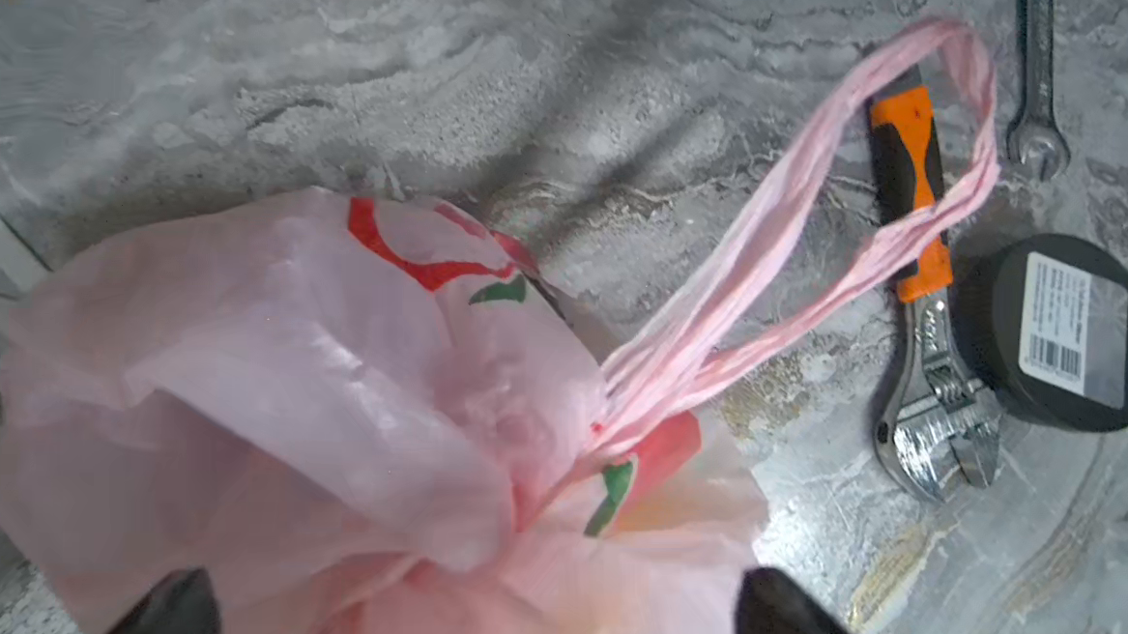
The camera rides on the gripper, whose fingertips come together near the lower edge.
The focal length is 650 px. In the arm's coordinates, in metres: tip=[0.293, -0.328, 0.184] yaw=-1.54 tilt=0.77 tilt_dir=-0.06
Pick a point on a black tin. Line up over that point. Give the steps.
Black tin: at (1074, 331)
Where the gripper would land: (434, 515)
Gap right in the image ≈ 0.280 m
Gap up in the image ≈ 0.068 m
Image right, in the arm's axes = (cos(yaw), sin(yaw)) = (cos(-1.54), sin(-1.54)) = (0.031, -1.000)
Image up, in the arm's axes = (-sin(yaw), cos(yaw)) = (1.000, 0.031)
Move = gap right × image right + gap up × image up = 0.280 × (0.031, -1.000) + 0.068 × (1.000, 0.031) = (0.077, -0.278) m
Goal = tip + move = (0.293, -0.328) + (0.077, -0.278) = (0.370, -0.606) m
Distance to move = √(0.077² + (-0.278)²) = 0.288 m
Already lined up (within 0.02 m)? 0.288 ≥ 0.02, so no
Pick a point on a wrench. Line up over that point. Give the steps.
Wrench: at (919, 319)
Where the gripper would land: (434, 515)
Gap right in the image ≈ 0.217 m
Gap up in the image ≈ 0.075 m
Image right, in the arm's axes = (cos(yaw), sin(yaw)) = (cos(-1.54), sin(-1.54)) = (0.031, -1.000)
Image up, in the arm's axes = (-sin(yaw), cos(yaw)) = (1.000, 0.031)
Move = gap right × image right + gap up × image up = 0.217 × (0.031, -1.000) + 0.075 × (1.000, 0.031) = (0.082, -0.215) m
Goal = tip + move = (0.293, -0.328) + (0.082, -0.215) = (0.375, -0.543) m
Distance to move = √(0.082² + (-0.215)²) = 0.230 m
Already lined up (within 0.02 m)? 0.230 ≥ 0.02, so no
